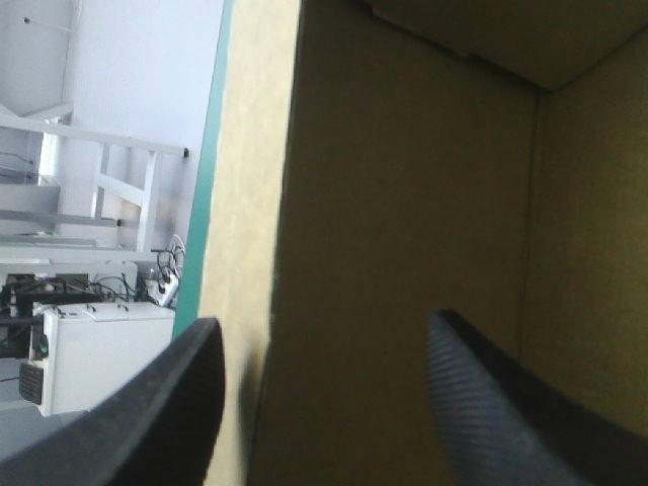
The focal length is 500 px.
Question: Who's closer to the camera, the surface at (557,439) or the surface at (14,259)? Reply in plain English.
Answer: The surface at (557,439), by the look of it.

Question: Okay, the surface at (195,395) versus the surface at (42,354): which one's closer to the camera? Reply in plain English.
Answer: Closer: the surface at (195,395)

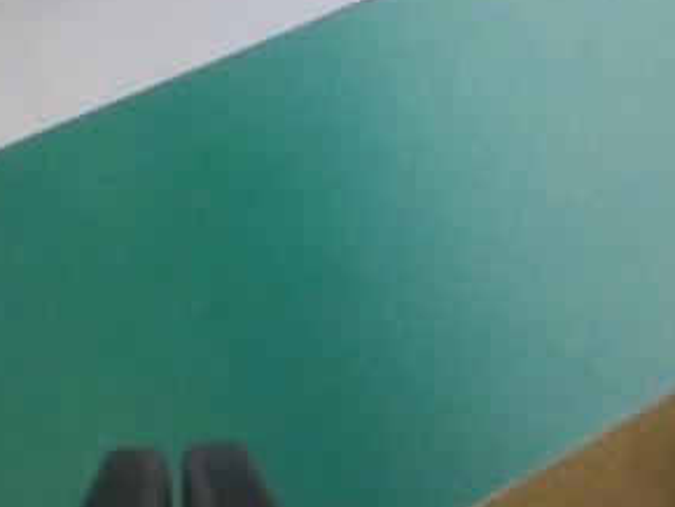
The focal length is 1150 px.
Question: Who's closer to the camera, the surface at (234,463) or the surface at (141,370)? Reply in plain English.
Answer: The surface at (234,463), by the look of it.

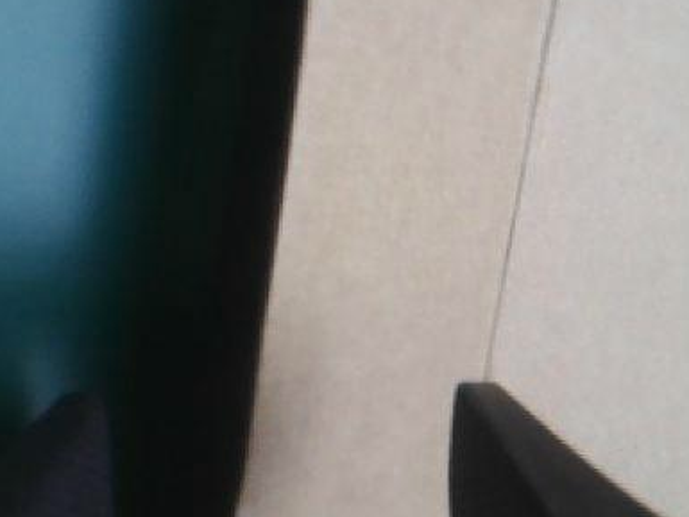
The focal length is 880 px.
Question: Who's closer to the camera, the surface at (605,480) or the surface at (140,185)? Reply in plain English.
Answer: The surface at (605,480), by the look of it.

